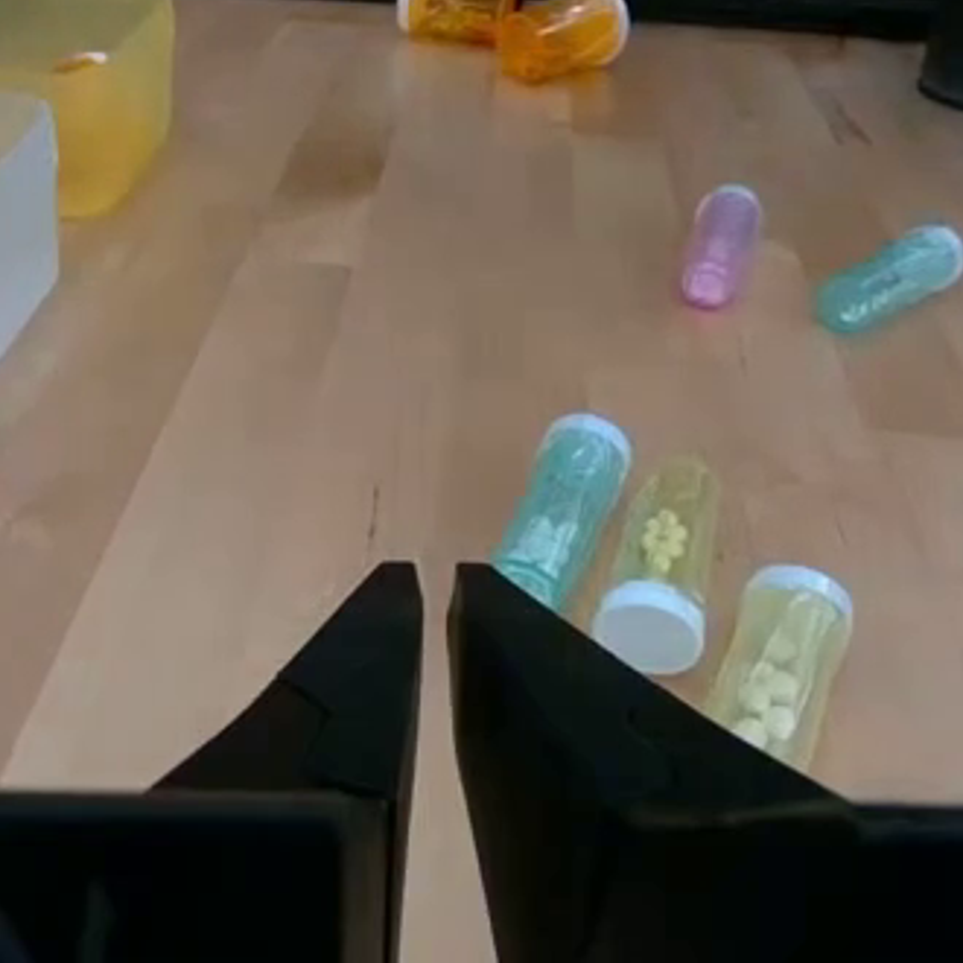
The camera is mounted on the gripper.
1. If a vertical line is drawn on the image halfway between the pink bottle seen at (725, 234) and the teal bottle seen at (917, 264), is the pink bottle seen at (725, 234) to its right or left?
left
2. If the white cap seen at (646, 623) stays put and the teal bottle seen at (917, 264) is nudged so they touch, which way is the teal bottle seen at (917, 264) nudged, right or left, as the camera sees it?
left
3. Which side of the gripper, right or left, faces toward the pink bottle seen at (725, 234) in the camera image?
right
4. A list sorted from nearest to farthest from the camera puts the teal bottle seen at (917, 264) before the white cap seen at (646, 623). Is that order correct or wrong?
wrong
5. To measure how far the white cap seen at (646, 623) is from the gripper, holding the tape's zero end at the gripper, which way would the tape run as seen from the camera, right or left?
right
